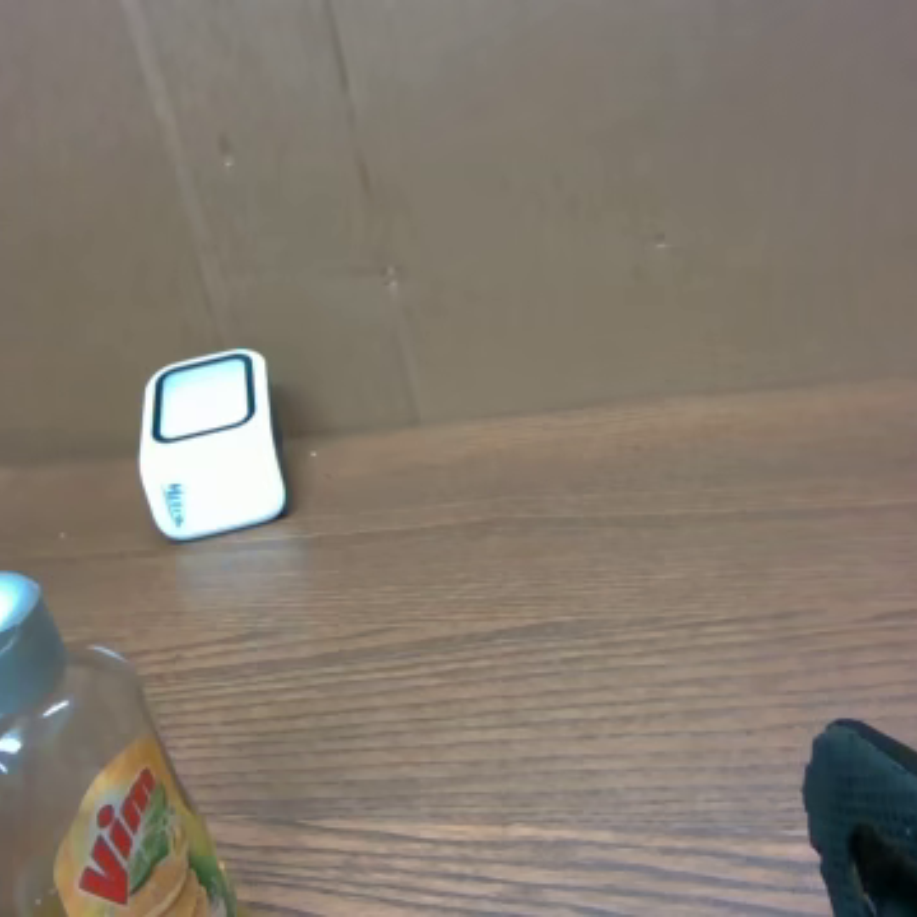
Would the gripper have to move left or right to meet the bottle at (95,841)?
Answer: I'm going with left.
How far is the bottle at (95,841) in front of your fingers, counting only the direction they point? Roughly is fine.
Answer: 3 inches or so.
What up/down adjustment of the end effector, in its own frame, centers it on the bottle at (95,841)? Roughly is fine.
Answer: The gripper should go 4 inches down.
